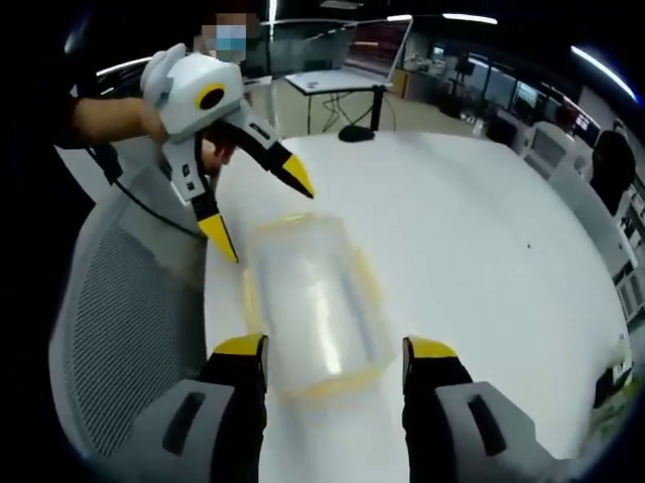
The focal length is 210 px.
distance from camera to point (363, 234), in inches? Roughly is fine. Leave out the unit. 12
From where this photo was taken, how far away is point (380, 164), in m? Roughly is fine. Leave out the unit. 0.44
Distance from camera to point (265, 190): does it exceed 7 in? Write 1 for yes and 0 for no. 1
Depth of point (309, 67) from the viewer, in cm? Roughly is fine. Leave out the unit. 362
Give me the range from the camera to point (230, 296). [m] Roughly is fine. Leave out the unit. 0.25
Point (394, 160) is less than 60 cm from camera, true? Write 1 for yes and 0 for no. 1
